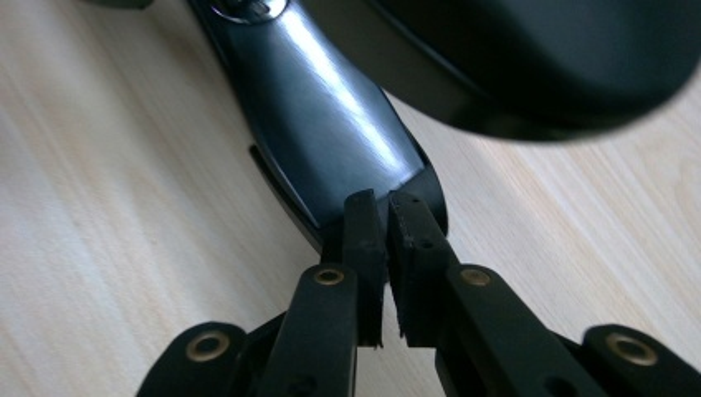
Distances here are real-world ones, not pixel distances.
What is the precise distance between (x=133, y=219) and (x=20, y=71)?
0.210 feet

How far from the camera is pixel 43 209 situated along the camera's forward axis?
0.363ft

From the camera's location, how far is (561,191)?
0.472 ft

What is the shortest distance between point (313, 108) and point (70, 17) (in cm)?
9.5

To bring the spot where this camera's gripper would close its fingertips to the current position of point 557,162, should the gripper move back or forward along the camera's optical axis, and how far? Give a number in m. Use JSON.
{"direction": "forward", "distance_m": 0.035}

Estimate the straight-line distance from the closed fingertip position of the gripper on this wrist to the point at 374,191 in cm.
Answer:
0.9

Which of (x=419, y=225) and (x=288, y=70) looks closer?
(x=419, y=225)

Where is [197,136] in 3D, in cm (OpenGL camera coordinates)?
(-5.3, 2.1, -12.4)

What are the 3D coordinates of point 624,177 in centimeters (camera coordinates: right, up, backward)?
(11.6, 0.9, -15.1)

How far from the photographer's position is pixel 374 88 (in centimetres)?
12.3

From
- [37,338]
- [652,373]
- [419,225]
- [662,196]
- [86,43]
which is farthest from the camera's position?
[662,196]

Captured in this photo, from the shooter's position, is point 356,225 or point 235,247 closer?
point 356,225

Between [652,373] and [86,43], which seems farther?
[86,43]

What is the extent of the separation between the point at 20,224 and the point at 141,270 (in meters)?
0.038

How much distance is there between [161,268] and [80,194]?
35mm

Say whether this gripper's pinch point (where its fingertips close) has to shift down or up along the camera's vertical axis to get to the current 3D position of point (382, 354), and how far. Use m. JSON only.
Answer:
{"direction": "down", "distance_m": 0.044}

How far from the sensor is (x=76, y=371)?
0.102m

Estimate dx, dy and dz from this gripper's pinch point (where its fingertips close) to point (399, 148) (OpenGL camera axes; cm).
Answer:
(0.7, 2.3, -0.6)

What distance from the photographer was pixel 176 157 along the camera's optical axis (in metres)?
0.121

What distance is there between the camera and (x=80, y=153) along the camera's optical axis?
116 mm

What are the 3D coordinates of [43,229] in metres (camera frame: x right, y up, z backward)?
(-0.094, -0.009, -0.109)

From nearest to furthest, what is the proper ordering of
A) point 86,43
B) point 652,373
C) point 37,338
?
point 652,373 < point 37,338 < point 86,43

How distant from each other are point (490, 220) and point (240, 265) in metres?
0.091

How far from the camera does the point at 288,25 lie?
0.122 metres

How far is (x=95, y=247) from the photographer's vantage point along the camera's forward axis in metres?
0.110

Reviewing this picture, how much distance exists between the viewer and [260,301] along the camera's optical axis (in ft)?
0.375

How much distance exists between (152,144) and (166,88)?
0.85 inches
